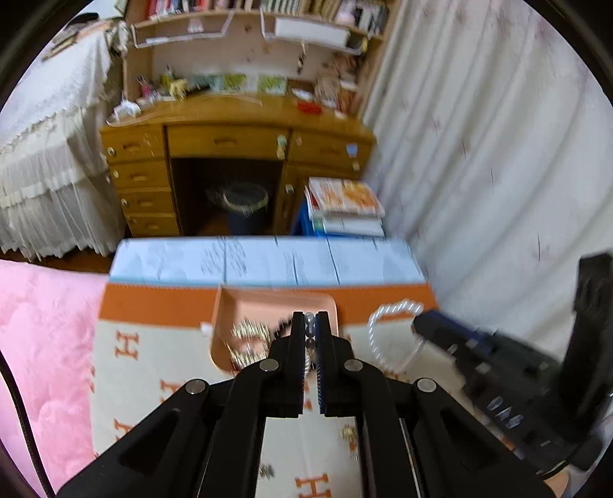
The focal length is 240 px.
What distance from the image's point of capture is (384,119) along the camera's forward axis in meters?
0.814

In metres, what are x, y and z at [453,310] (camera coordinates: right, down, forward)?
(0.358, 0.122, 0.479)

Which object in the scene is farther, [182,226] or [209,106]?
[182,226]

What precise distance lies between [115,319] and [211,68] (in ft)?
4.239

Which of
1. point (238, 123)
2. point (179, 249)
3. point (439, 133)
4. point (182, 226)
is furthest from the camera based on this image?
point (182, 226)

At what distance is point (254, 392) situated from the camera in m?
0.064

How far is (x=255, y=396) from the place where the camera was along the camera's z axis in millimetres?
62

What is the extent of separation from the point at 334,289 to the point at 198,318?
243 mm

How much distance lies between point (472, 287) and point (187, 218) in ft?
4.114

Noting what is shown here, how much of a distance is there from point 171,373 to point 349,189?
789 millimetres

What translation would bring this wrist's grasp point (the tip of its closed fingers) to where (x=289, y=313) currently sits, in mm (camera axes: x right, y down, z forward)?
(-25, 52, 248)

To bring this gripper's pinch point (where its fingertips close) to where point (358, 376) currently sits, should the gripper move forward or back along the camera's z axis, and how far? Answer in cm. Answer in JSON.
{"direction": "back", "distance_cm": 6.0}

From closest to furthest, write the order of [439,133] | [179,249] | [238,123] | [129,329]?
[129,329]
[179,249]
[439,133]
[238,123]

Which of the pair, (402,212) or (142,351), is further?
(402,212)

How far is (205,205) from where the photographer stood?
3.819ft

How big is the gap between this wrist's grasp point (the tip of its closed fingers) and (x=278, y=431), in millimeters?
243

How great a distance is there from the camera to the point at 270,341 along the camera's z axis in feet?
1.092

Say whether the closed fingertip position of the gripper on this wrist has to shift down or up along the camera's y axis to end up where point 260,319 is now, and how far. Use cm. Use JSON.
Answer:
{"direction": "down", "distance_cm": 5.9}

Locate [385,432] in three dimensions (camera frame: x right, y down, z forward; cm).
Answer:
(2.1, 4.5, 4.7)

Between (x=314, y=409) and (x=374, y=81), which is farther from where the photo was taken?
(x=374, y=81)

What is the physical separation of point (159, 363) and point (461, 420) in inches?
14.51

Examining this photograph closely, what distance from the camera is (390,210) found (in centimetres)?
86.6

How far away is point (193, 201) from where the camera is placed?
1146mm

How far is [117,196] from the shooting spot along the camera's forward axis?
0.877 meters

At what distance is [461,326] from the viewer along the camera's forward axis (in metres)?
0.138

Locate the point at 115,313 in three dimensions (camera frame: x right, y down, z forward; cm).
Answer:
(-32.6, 9.2, 30.0)

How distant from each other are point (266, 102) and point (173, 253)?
86.9 cm
